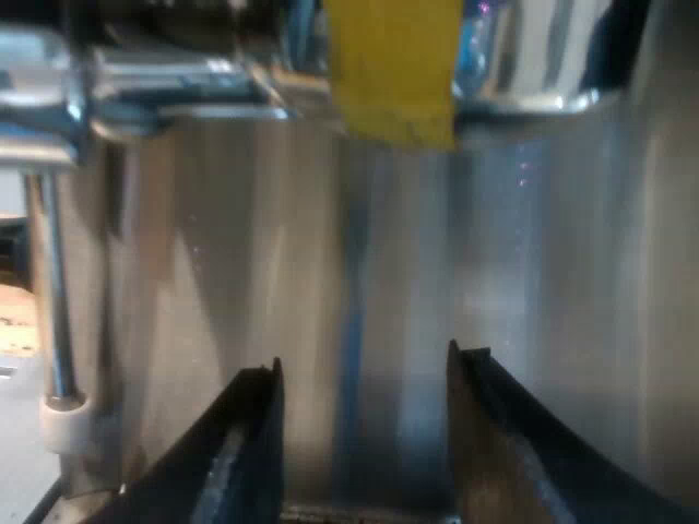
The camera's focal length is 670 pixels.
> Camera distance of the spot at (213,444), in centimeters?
9.1 cm
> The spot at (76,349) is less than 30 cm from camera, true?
Yep
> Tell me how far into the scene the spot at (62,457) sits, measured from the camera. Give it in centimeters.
20.5 cm
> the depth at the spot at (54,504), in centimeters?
21.2 cm
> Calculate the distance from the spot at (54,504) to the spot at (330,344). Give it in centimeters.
10.5 cm
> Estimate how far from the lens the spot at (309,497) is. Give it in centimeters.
20.2 cm
